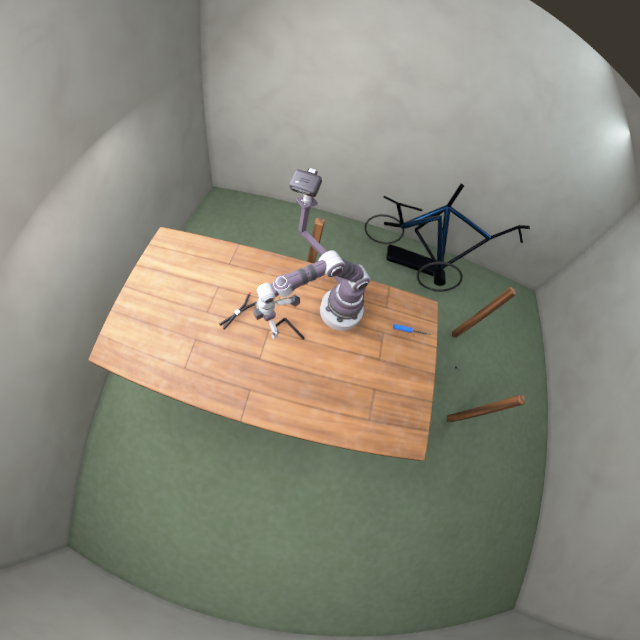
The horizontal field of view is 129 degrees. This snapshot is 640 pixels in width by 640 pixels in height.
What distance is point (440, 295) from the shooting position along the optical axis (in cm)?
226.2

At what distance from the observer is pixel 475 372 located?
2.009m

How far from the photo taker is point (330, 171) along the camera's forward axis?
2.054 meters

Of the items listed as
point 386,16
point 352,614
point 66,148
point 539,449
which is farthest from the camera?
point 539,449

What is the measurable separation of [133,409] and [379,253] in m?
2.223

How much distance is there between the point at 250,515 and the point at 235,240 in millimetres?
1983

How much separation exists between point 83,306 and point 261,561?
180.2 cm

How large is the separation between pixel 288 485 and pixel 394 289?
1.265m

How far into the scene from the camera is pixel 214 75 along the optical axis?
1388 millimetres

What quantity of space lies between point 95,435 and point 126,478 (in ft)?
1.189

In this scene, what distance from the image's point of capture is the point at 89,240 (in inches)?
43.57

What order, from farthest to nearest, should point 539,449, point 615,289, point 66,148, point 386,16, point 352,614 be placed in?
point 539,449
point 615,289
point 352,614
point 386,16
point 66,148

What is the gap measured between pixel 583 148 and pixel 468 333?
5.888ft

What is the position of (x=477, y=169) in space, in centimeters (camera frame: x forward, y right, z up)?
(166.6, 116.0, 110.9)

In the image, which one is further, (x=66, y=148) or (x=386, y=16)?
(x=386, y=16)

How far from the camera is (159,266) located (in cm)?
110.3

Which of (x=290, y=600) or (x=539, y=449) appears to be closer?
(x=290, y=600)

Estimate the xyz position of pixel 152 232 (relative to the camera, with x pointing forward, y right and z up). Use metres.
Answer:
(1.702, -1.183, 0.618)

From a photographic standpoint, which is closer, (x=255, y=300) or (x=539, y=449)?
(x=255, y=300)

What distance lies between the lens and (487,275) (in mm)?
2489

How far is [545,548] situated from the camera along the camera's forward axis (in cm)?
126.1

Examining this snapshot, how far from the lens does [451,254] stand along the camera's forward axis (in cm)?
250.5

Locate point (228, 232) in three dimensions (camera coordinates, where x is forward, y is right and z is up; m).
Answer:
(2.186, -0.755, 0.722)
